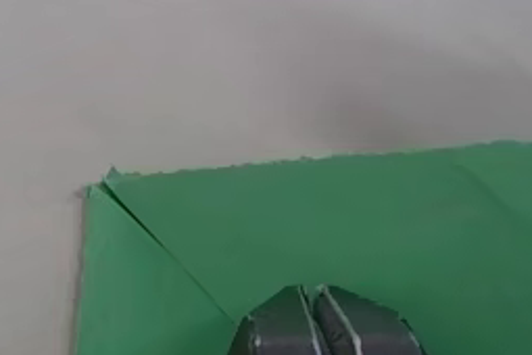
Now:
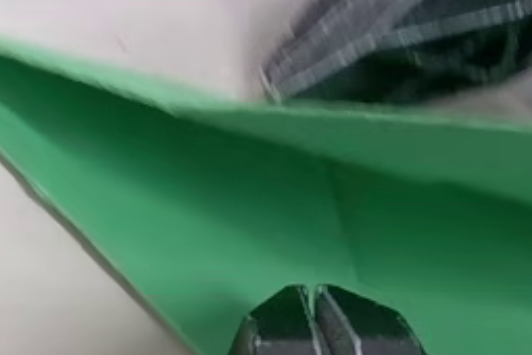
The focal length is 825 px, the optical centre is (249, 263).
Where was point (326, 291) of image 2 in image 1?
on the gripper
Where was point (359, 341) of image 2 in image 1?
on the gripper
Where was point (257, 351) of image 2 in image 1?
on the gripper
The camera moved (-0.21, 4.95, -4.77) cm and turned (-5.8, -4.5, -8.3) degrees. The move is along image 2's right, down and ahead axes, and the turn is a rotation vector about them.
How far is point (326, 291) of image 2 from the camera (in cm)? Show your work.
In image 1: it moves with the camera, so can't triangulate
Estimated depth ≈ 8.6 cm
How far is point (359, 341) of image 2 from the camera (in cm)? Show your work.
In image 1: it moves with the camera, so can't triangulate
Estimated depth ≈ 7.4 cm
